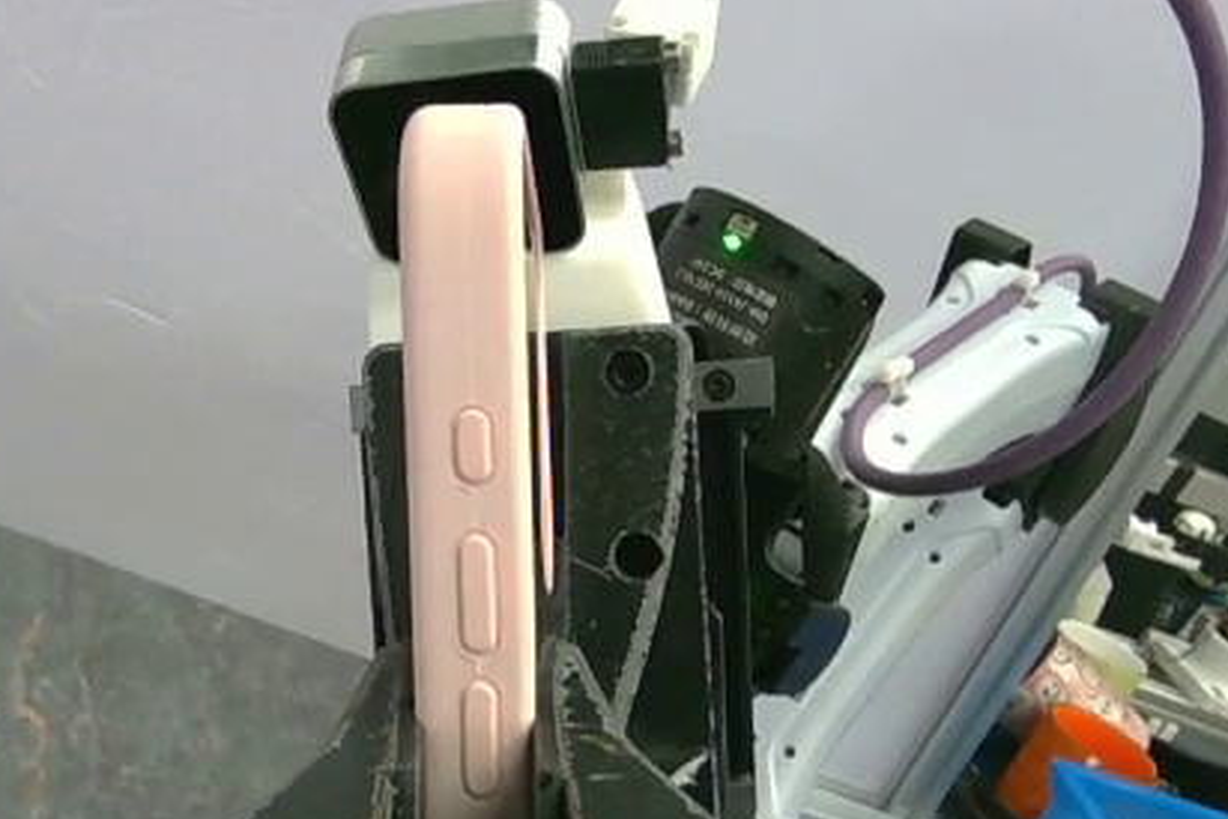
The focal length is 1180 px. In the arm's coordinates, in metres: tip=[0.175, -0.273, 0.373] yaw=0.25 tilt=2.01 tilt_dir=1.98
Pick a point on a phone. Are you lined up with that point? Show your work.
Phone: pixel (467, 192)
Spot straight below the gripper: below the image
Error right in the image: about -0.021 m
Error up in the image: about -0.012 m (as if seen from straight overhead; perspective puts the point's pixel above the landing spot)
Image right, in the arm's axes = (cos(yaw), sin(yaw)) = (cos(0.25), sin(0.25)) = (0.969, 0.247)
Image up, in the arm's axes = (-sin(yaw), cos(yaw)) = (-0.247, 0.969)
Move = error right * image right + error up * image up = -0.021 * (0.969, 0.247) + (-0.012) * (-0.247, 0.969) = (-0.017, -0.017) m
Goal = tip + move = (0.175, -0.273) + (-0.017, -0.017) = (0.158, -0.290) m
Length of the move = sqrt((-0.017)^2 + (-0.017)^2) = 0.024 m
Lined up (within 0.02 m)? 0.024 >= 0.02, so no
